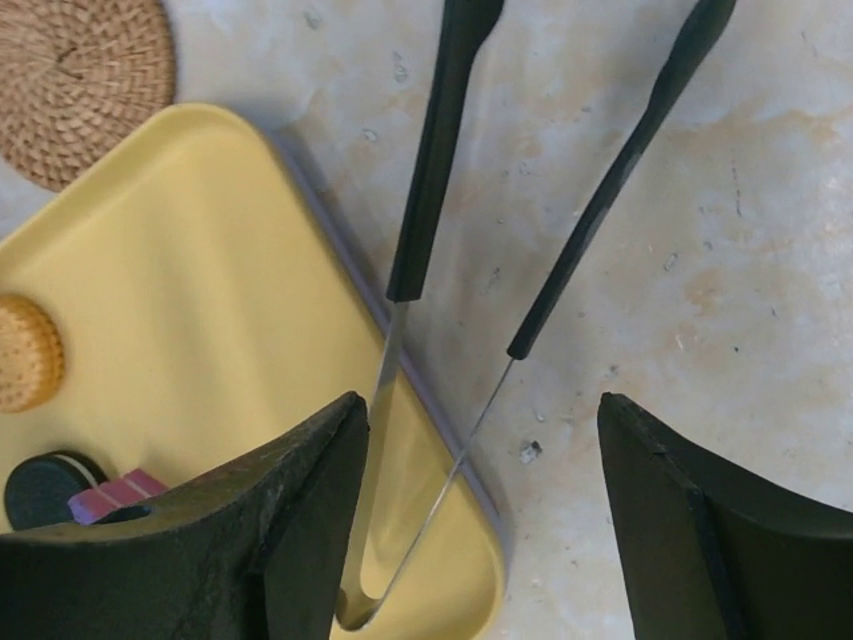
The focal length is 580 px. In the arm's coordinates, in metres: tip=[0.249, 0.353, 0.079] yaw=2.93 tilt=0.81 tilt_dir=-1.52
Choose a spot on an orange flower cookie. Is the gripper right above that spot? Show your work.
Orange flower cookie: pixel (4, 343)
Spot straight below the gripper: (533, 364)
Gap right in the image ≈ -0.216 m
Gap up in the image ≈ 0.003 m
Image right, in the arm's axes = (cos(yaw), sin(yaw)) = (cos(2.93), sin(2.93)) = (-0.978, 0.210)
Image up, in the arm's axes = (-sin(yaw), cos(yaw)) = (-0.210, -0.978)
Move = gap right · image right + gap up · image up = -0.216 · (-0.978, 0.210) + 0.003 · (-0.210, -0.978) = (0.211, -0.048) m
New position = tip + move = (0.249, 0.353) + (0.211, -0.048) = (0.460, 0.305) m
Length of the move = √(0.211² + (-0.048)²) = 0.216 m
Lined up (within 0.02 m)? 0.216 ≥ 0.02, so no
